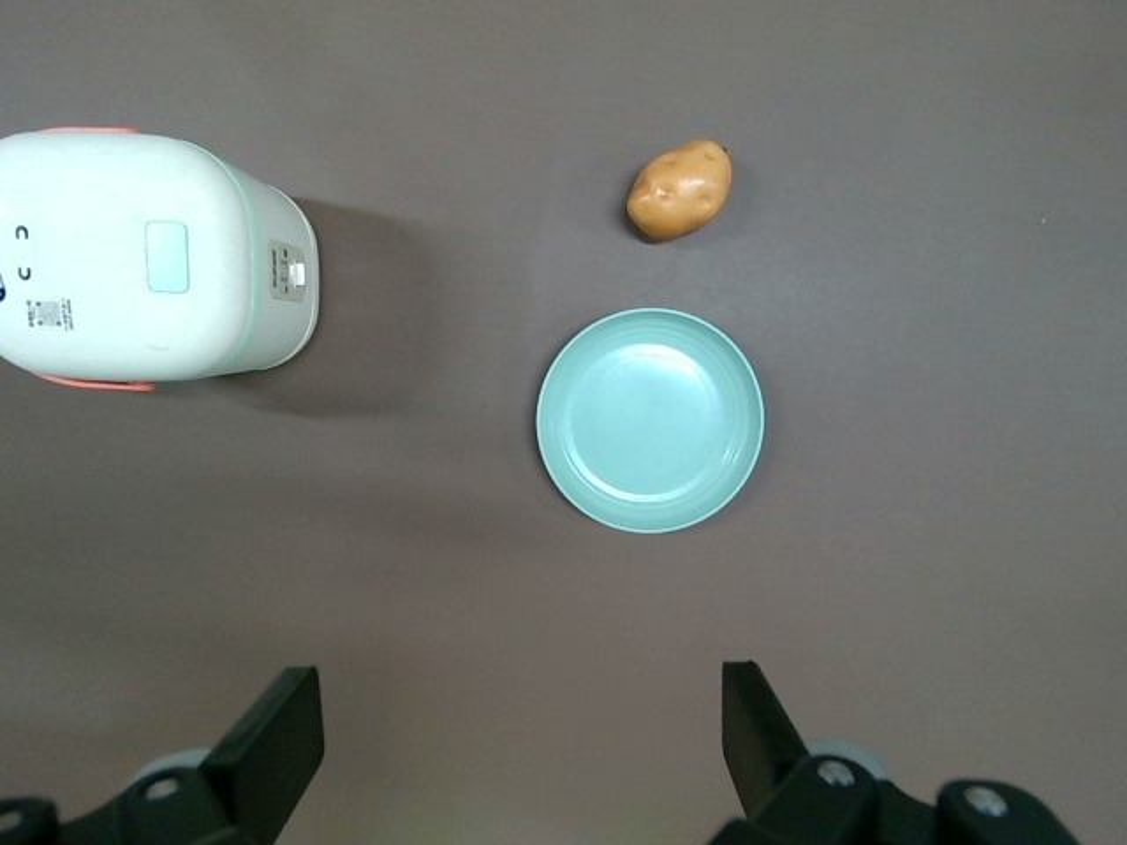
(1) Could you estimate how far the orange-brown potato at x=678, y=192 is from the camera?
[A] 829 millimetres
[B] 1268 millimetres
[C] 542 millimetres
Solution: C
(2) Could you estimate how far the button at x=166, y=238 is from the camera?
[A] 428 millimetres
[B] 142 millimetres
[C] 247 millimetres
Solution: A
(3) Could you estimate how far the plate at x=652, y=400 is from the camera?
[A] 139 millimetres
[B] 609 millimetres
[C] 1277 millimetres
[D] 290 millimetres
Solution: B
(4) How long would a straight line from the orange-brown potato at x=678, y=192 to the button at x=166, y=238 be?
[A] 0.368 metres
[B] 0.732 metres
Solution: A
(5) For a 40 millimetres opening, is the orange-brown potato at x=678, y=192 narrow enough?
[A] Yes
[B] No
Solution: B
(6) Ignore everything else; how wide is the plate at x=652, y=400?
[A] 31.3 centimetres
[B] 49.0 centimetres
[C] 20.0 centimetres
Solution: C
